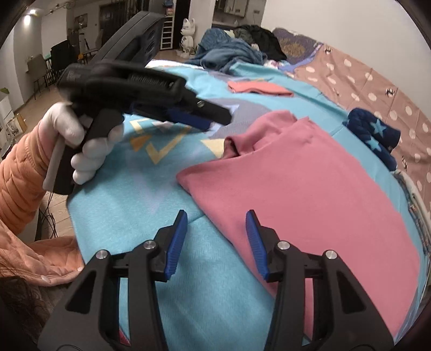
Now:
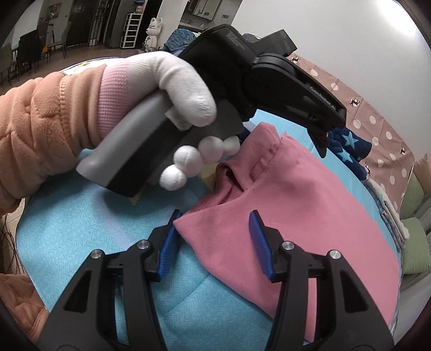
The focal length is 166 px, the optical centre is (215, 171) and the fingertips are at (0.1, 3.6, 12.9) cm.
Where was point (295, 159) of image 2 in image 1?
[309, 138]
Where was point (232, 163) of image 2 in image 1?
[236, 137]
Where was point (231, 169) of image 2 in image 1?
[234, 142]
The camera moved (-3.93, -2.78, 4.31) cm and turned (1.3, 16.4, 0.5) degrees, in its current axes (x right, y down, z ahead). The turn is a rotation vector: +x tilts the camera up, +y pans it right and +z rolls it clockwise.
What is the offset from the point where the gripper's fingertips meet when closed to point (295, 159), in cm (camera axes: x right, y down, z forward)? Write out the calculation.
Match in image 1: (309, 138)
Lens distortion: too large to triangulate
Estimated depth ~ 22.1 cm
Right of the camera ~ 11.6 cm
Down from the camera ~ -1.7 cm
Offset = (right, down, depth) - fingertips = (11.6, -1.7, 22.1) - (0.1, 3.6, 12.9) = (11.5, -5.3, 9.2) cm
Between the fingers? no
